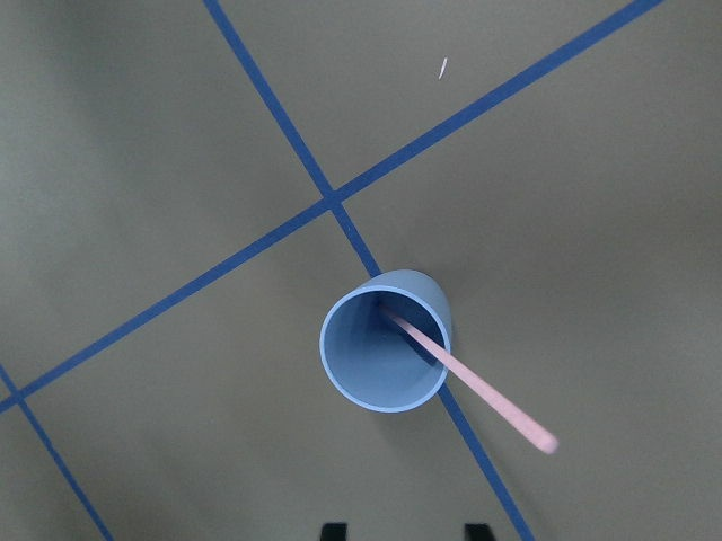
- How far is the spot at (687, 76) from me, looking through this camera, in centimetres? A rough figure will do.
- About 33 centimetres from the camera.
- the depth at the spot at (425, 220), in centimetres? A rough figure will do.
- Approximately 39 centimetres.
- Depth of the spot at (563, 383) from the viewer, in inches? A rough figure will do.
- 15 inches or so.
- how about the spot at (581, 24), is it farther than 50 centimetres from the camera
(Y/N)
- N
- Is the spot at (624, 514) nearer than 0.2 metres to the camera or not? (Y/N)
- N
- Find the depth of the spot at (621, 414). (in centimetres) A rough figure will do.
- Around 39 centimetres.
